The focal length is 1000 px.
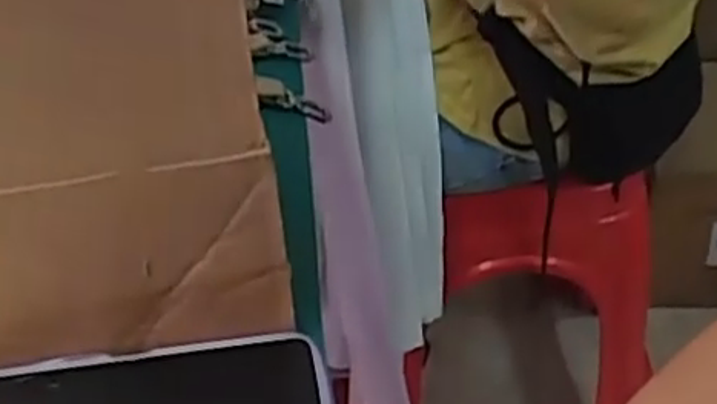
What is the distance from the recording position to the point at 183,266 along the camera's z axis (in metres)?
0.492

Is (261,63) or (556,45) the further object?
(556,45)

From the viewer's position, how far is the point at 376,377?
1.036 m

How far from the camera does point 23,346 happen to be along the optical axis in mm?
493

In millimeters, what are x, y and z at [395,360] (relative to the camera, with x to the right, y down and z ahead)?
(38, 163, 1029)

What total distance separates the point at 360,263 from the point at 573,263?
9.22 inches

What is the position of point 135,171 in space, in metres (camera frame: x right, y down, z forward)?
(-0.101, -0.014, 0.466)

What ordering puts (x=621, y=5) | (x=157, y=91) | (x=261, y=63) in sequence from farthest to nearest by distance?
(x=621, y=5) → (x=261, y=63) → (x=157, y=91)

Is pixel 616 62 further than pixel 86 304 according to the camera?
Yes

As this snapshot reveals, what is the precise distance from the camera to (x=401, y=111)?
0.946 meters

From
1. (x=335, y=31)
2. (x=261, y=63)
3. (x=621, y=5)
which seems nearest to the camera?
(x=261, y=63)

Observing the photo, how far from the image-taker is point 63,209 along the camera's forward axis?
0.471 m

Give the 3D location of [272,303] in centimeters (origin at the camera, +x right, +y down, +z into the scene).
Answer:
(-4.3, 5.1, 50.7)

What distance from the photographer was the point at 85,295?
19.27 inches

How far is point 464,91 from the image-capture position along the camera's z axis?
2.972ft

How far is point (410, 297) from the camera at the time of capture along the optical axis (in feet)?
3.345

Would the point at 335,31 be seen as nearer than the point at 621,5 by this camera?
No

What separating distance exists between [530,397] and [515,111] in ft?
2.727

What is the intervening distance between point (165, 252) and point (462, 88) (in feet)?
1.563

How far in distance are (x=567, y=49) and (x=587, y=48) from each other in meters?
0.022

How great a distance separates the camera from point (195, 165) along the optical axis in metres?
0.470

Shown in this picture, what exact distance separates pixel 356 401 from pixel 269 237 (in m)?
0.592

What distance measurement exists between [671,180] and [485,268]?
1.483 ft
